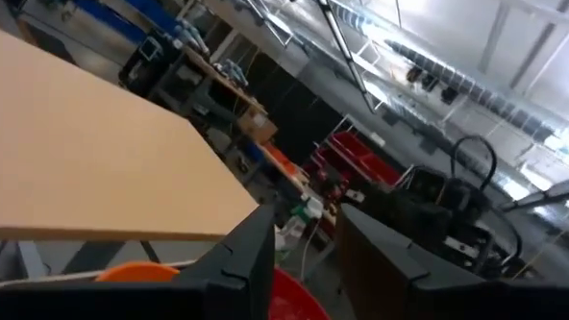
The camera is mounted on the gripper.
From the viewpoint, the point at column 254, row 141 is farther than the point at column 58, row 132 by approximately 9.1 ft.
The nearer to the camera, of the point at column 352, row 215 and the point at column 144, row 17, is the point at column 352, row 215.
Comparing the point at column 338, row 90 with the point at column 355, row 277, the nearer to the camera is the point at column 355, row 277.
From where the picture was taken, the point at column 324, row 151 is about 14.8 ft away.
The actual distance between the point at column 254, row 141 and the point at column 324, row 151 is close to 4.7 ft.
